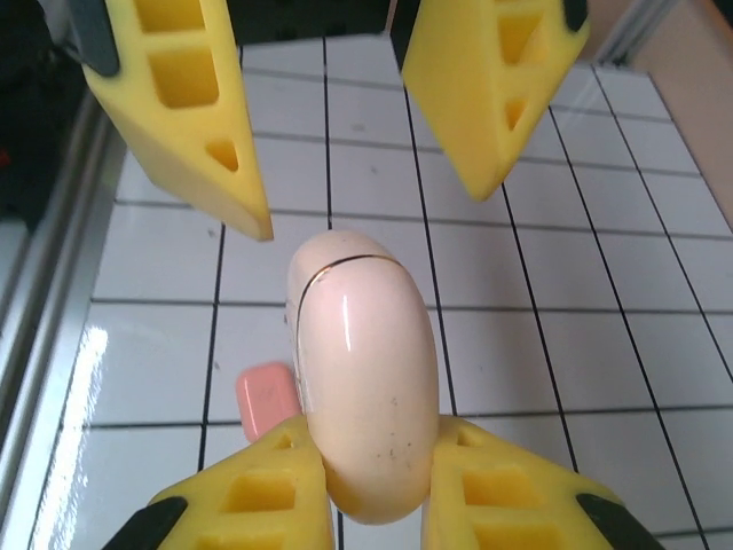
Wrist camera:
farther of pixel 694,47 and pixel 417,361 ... Pixel 694,47.
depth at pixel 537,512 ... 5.7 centimetres.
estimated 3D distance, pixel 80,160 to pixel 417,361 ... 46.7 centimetres.
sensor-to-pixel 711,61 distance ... 59.2 centimetres.
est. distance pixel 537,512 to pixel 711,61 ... 75.9 centimetres.
